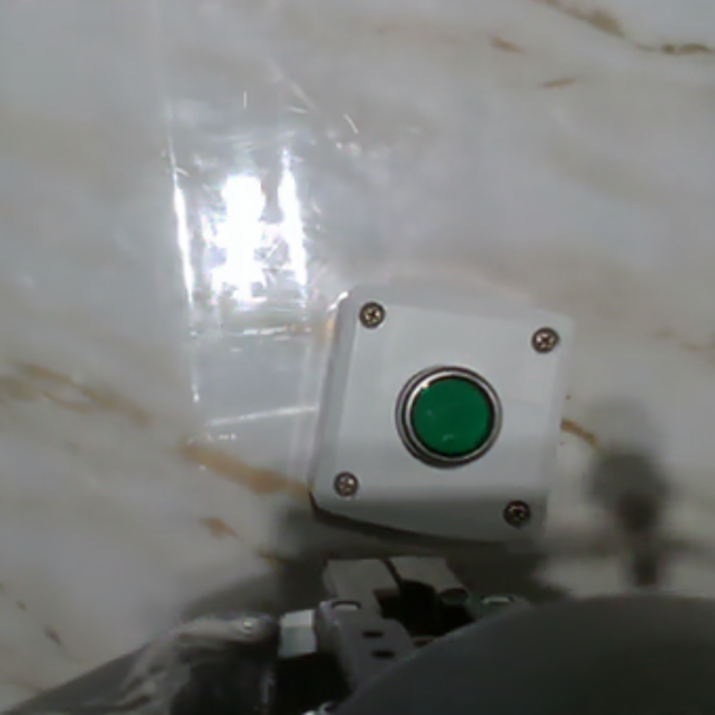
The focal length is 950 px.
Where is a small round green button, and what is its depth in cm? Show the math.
Location: (451, 406)
Endpoints: (423, 388), (481, 446)
Apparent span = √((481 − 423)² + (446 − 388)²) = 82 px
Actual span ≈ 2.4 cm
Depth = focal length × actual span ÷ apparent span = 950 × 2.4 ÷ 82 = 27.8 cm
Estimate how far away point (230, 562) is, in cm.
36.9
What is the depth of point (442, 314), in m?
0.290
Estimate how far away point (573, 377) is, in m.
0.360
